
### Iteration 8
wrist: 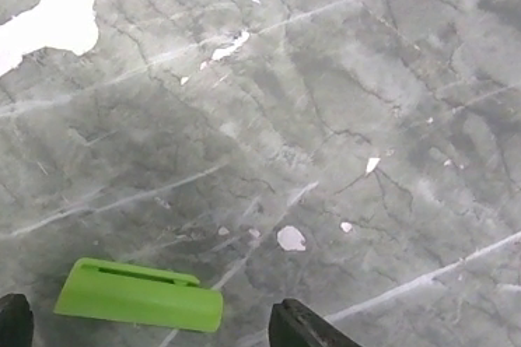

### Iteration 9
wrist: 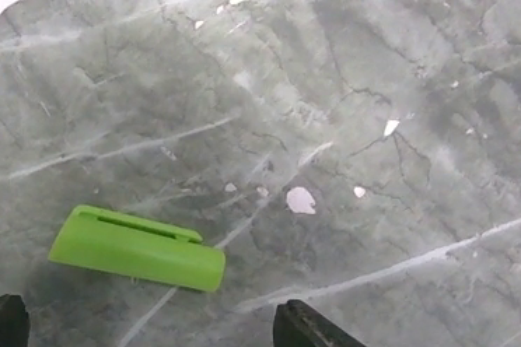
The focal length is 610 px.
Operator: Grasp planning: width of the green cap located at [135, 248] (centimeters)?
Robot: 1.5 centimeters
